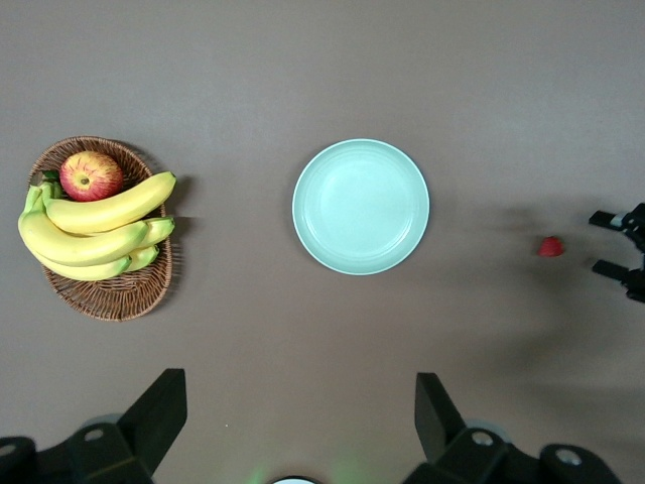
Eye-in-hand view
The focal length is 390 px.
Question: Looking down the gripper's axis, how far ahead of the tips is the plate at 361,199?
Answer: 42.8 centimeters.

Question: Please say if the plate at 361,199 is on the left or right of the tool.
Answer: Right.

Question: From the end effector's own viewpoint, up or down to point at the plate at 361,199?
Answer: Up.

